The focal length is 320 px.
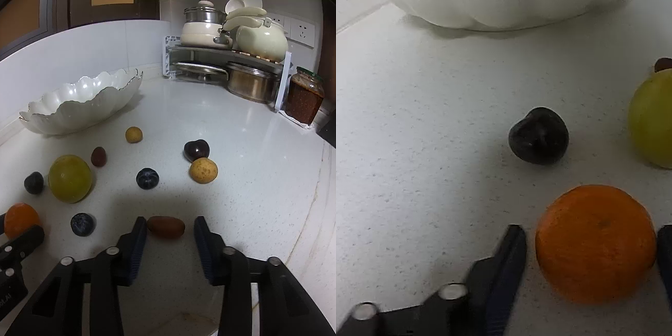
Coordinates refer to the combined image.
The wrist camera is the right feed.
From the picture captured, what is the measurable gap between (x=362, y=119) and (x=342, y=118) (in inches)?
0.97

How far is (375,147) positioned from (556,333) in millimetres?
155

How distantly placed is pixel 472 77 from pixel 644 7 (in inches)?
6.69

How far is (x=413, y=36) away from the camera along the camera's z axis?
0.931 ft

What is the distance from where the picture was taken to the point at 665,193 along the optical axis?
13.6 cm

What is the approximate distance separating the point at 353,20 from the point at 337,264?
0.33 meters

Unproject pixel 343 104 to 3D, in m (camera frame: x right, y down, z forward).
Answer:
(-0.140, -0.049, 0.241)

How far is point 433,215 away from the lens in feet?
0.52

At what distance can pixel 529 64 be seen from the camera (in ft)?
0.70

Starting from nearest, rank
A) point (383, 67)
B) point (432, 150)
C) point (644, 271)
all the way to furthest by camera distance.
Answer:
point (644, 271), point (432, 150), point (383, 67)

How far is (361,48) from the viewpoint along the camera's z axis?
29.8 cm

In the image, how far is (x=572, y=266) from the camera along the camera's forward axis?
96mm

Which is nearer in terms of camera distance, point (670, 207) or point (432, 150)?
point (670, 207)

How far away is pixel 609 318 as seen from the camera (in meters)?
0.11

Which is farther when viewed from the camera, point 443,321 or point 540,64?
point 540,64

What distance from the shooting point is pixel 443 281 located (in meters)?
0.14

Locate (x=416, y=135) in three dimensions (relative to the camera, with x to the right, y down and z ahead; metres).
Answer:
(-0.056, -0.019, 0.196)
